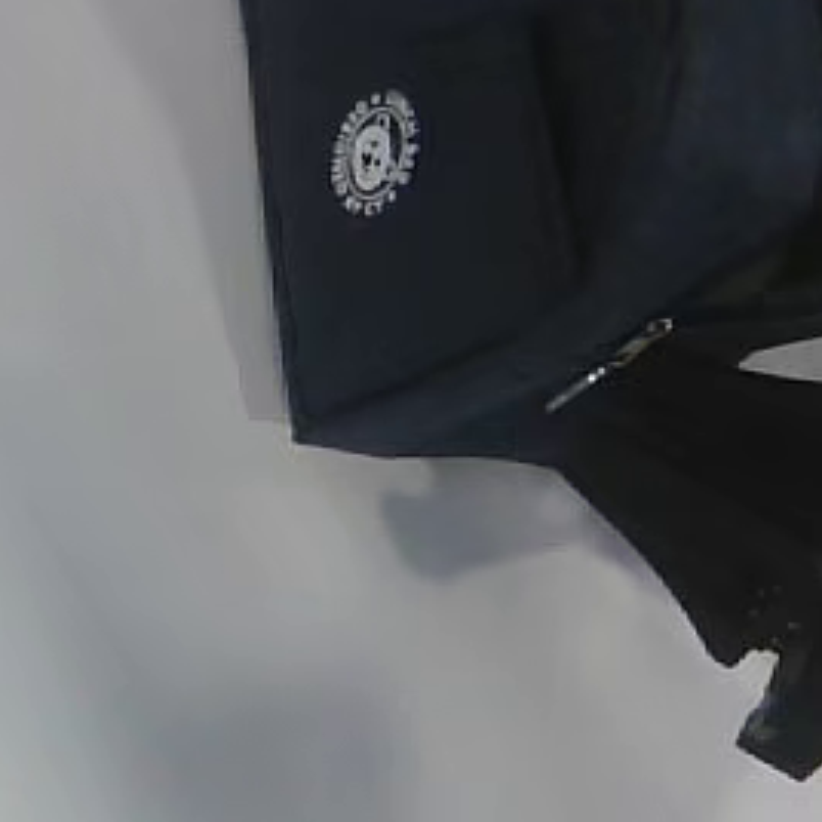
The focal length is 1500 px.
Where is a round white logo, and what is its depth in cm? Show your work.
Pixel: (375, 145)
Endpoints: (374, 93), (374, 216)
Span in pixels = 216 - 93 = 123 px
Actual span ≈ 3.0 cm
Distance = focal length * actual span / span in pixels = 1500 * 3.0 / 123 = 36.6 cm
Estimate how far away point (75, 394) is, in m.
0.461
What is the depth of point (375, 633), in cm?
47.4
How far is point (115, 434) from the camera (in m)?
0.462
